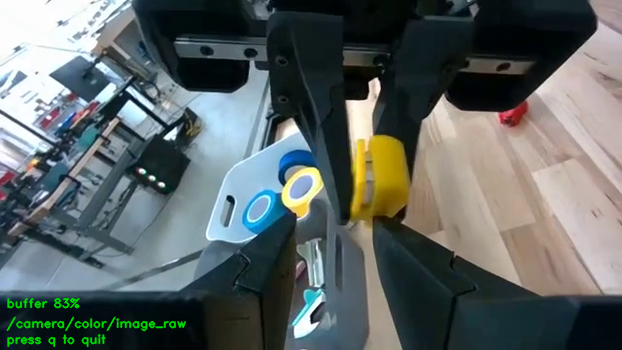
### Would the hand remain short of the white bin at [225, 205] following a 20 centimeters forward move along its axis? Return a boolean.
True

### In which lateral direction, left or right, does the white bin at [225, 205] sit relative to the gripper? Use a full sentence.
For alignment with the white bin at [225, 205], the direction of travel is left.

